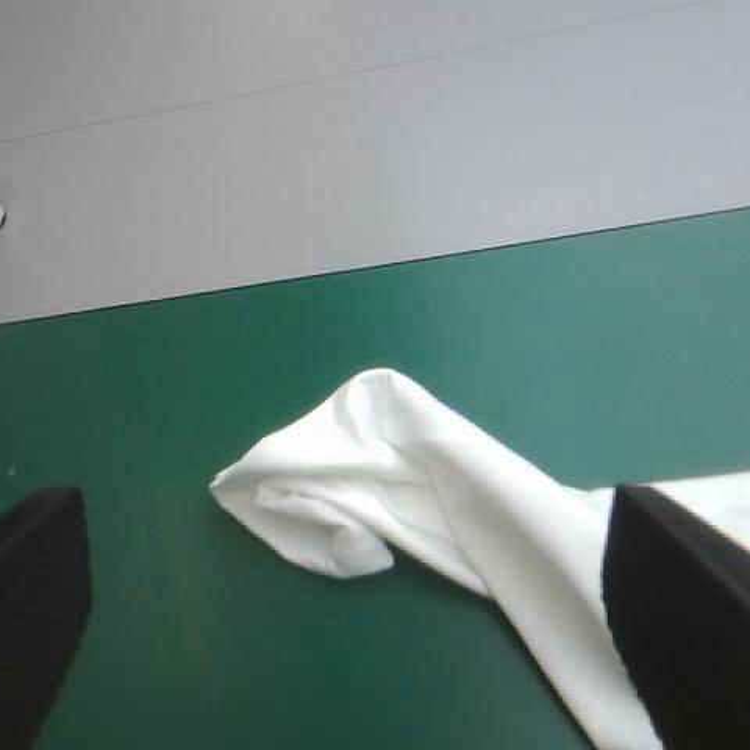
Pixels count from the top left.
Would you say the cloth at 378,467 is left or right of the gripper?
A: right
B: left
A: right

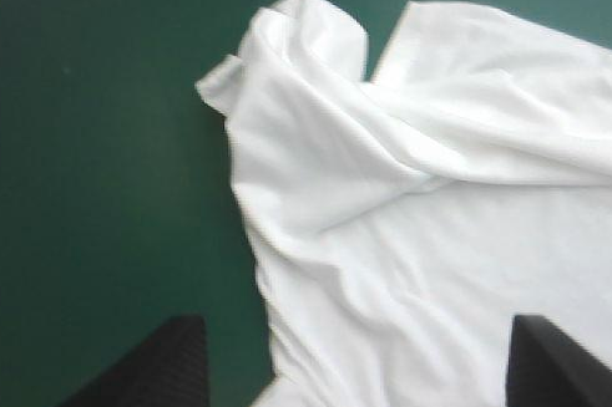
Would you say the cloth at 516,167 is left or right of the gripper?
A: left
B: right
B: right

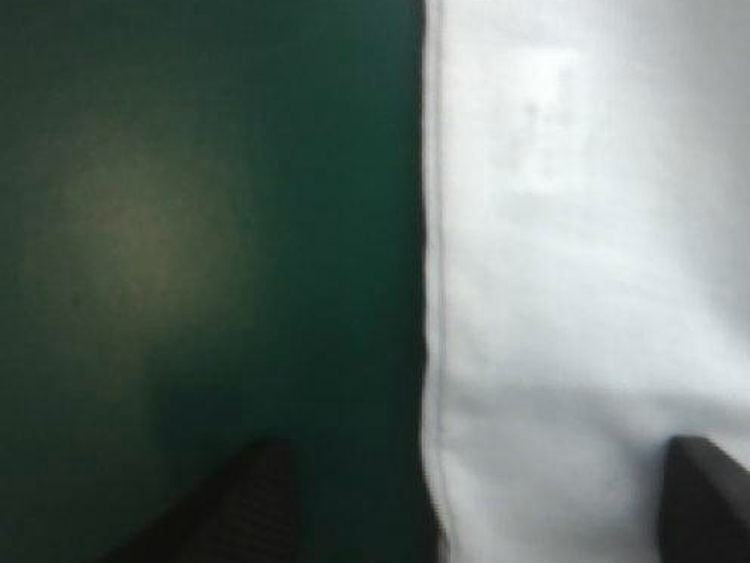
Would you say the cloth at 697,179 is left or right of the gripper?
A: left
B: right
B: right

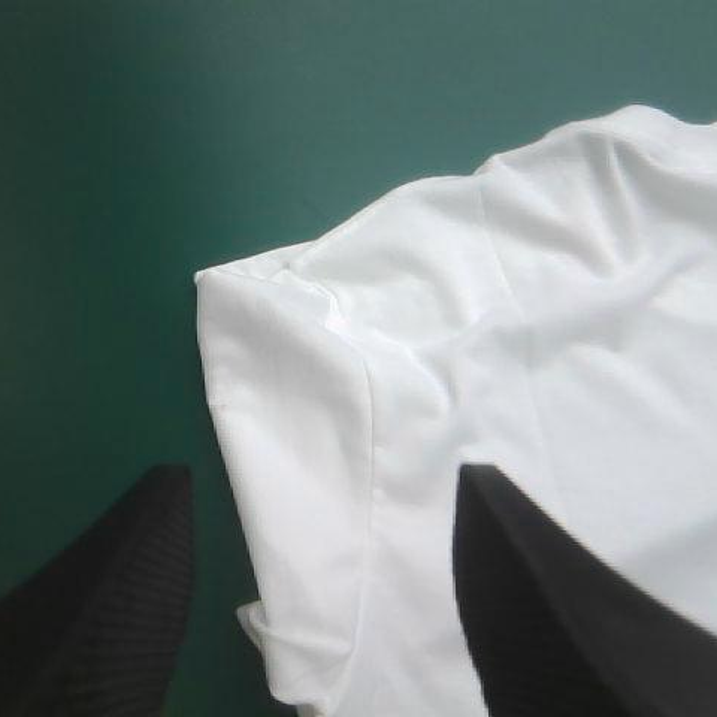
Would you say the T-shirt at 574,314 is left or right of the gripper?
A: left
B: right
B: right

